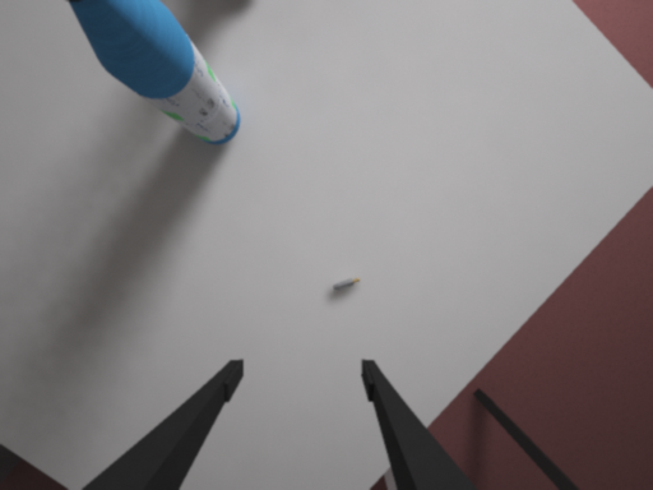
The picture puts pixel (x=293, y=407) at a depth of 37.9 cm.
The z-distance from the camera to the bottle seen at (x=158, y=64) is 18.5 cm.
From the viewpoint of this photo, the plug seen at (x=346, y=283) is 35.3 cm away.
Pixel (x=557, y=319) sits 138.3 cm from the camera.
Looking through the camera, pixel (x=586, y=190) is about 36.4 cm away.
